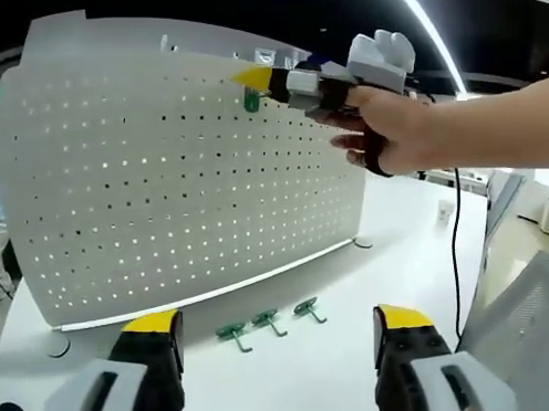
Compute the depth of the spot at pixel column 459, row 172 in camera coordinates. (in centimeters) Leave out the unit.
278.9

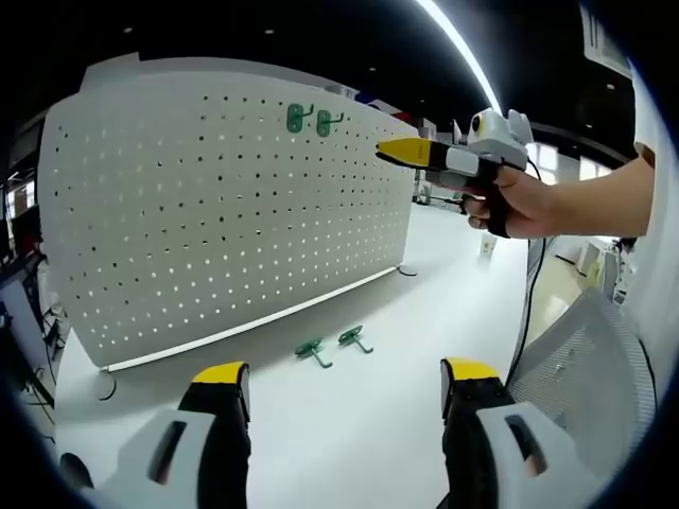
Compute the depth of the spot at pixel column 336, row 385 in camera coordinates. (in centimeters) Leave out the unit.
24.7

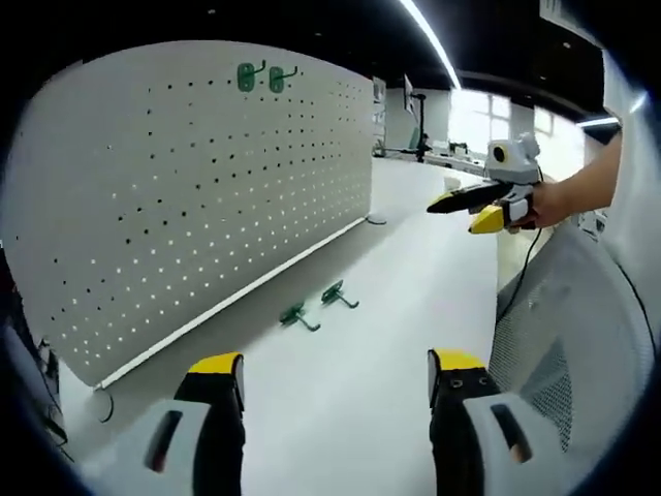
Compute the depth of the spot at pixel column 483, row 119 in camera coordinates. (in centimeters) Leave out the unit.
363.0

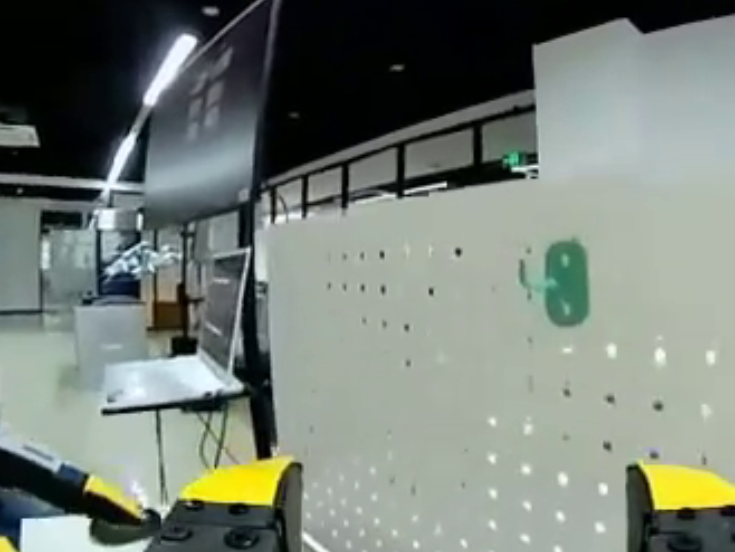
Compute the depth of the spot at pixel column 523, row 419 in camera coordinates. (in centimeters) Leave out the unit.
25.0

